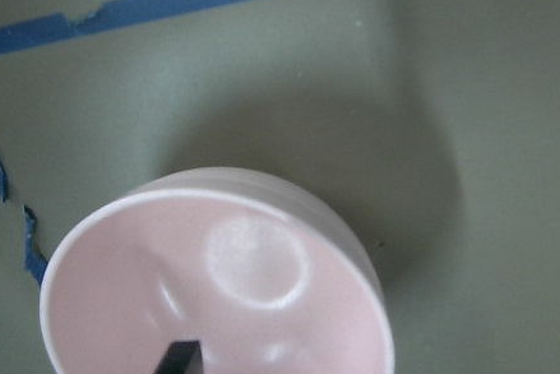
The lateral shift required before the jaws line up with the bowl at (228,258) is 5.7 centimetres to the left.
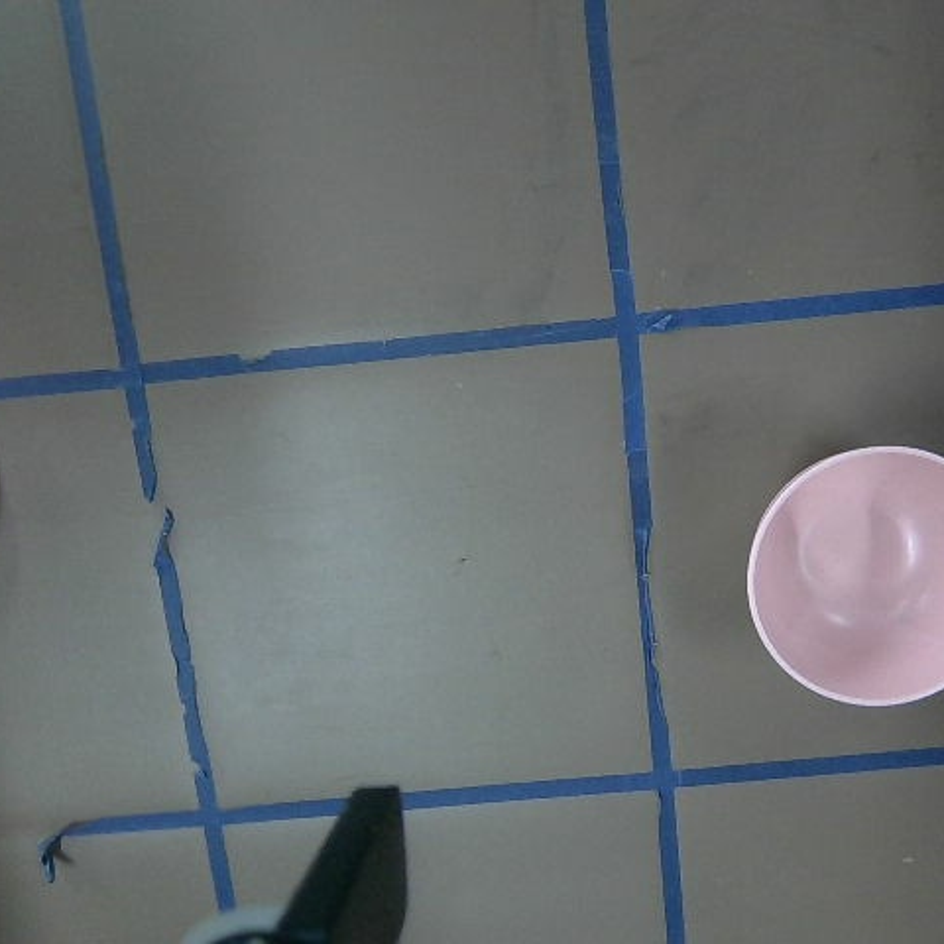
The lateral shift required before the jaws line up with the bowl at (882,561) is 12.3 centimetres to the right.
